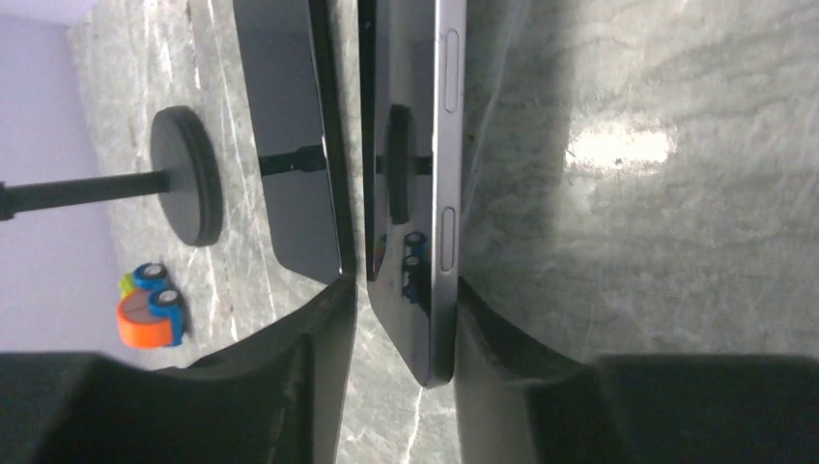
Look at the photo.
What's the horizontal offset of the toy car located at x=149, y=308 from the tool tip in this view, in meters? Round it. 0.27 meters to the left
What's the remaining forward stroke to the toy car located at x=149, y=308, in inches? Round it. About 5 inches
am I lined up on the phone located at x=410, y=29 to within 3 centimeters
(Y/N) N
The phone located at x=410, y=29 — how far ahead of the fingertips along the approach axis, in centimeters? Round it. About 3 centimeters
